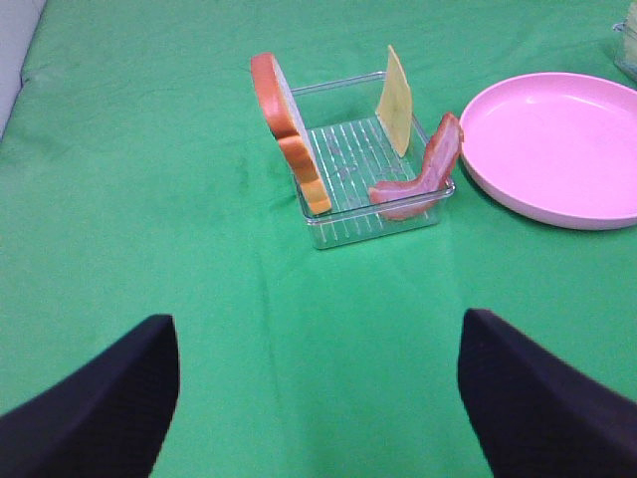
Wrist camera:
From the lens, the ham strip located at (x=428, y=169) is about 45.0 centimeters away.
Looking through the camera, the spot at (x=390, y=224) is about 44.7 centimeters away.
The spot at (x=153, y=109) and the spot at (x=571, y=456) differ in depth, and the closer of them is the spot at (x=571, y=456).
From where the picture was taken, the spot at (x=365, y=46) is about 66.4 centimeters away.
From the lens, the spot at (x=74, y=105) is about 62.8 centimeters away.
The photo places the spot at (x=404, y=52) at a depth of 64.7 centimeters.
